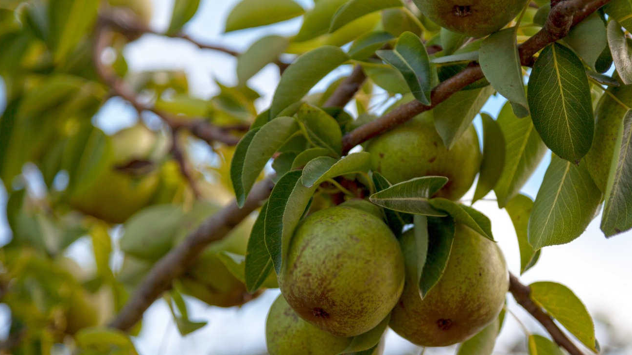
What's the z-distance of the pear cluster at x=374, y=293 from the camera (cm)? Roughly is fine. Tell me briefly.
Looking through the camera, the pear cluster at x=374, y=293 is about 57cm away.
